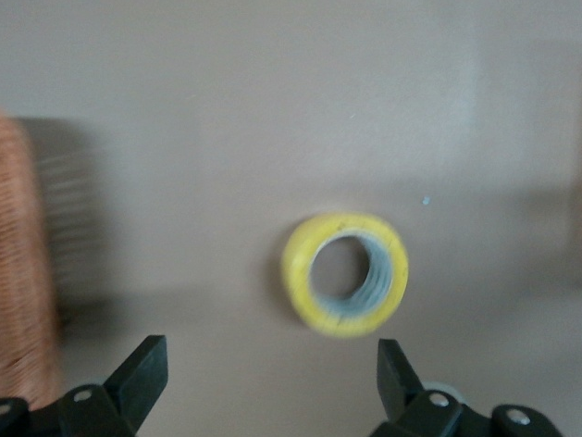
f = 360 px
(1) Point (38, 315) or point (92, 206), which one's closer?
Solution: point (38, 315)
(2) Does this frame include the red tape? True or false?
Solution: false
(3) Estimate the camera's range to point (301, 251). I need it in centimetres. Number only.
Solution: 32.3
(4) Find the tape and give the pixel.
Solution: (345, 274)
